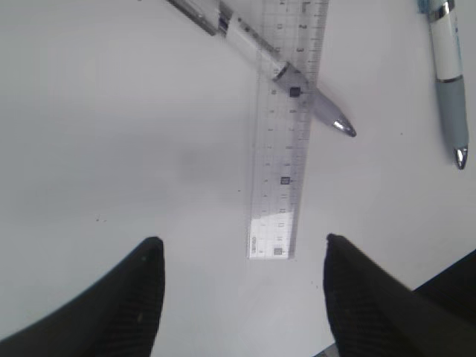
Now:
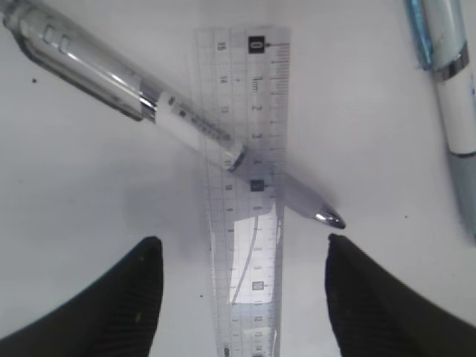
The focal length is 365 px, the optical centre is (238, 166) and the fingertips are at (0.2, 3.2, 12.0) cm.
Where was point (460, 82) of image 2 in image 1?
[447, 21]
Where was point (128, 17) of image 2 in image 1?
out of view
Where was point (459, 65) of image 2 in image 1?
[446, 8]
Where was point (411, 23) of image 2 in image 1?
out of view
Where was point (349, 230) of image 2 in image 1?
[358, 139]
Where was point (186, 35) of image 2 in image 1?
out of view
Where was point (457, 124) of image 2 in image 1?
[443, 55]
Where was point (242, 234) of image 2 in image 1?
[278, 133]
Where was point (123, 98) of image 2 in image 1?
[207, 15]
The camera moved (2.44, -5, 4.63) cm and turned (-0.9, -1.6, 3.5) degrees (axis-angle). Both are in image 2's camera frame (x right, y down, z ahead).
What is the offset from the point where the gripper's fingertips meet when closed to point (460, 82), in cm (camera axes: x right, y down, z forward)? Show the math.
In image 1: (447, 21)
Lens distortion: small
Without the rotation = (447, 21) rotated by (0.9, 1.6, -3.5) degrees = (453, -1)
Shift in y = -1 − 82 = -83 px
Pixels from centre = -1 − 166 = -167 px
Depth = (focal length × move down − pixels from centre × move ahead) / shift = (365 × (-5) − (-167) × 4.63) / (-83) = (-1825 − (-773.21)) / (-83) = -1051.79 / (-83) = 12.7 cm
Right of the camera = (x − centre x) × depth / focal length = (460 − 238) × 12.7 / 365 = 7.7 cm
Down from the camera = (y − centre y) × depth / focal length = (82 − 166) × 12.7 / 365 = -2.9 cm
Offset = (right, down, depth) − fingertips = (7.7, -2.9, 12.7) − (0.2, 3.2, 12.0) = (7.5, -6.1, 0.7) cm
Would closing now pinch that exact spot? no
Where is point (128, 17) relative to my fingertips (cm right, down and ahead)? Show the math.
In image 1: out of view, so can't triangulate
Estimated depth ≈ 11.9 cm
Right of the camera = (x − centre x) × depth / focal length = (128 − 238) × 11.9 / 365 = -3.6 cm
Down from the camera = (y − centre y) × depth / focal length = (17 − 166) × 11.9 / 365 = -4.9 cm
Offset = (right, down, depth) − fingertips = (-3.6, -4.9, 11.9) − (0.2, 3.2, 12.0) = (-3.8, -8.1, -0.1) cm
Would closing now pinch that exact spot? no
